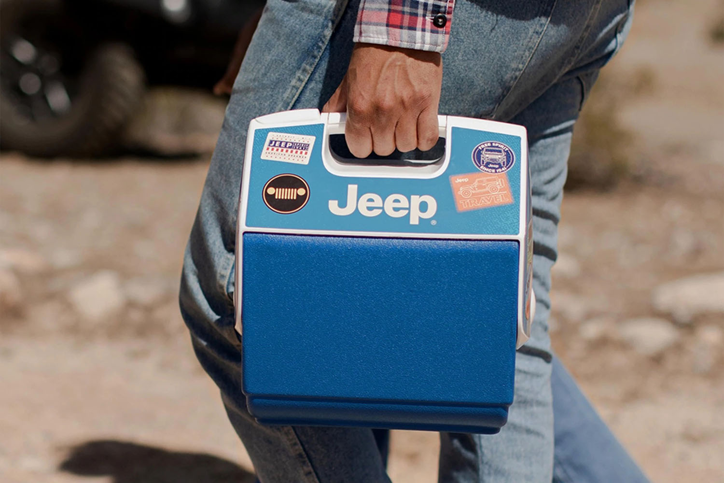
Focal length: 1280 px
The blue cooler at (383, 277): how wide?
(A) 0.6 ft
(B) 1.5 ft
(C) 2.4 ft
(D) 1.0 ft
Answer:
D
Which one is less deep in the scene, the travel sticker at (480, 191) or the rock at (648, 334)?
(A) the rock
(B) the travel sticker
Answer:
B
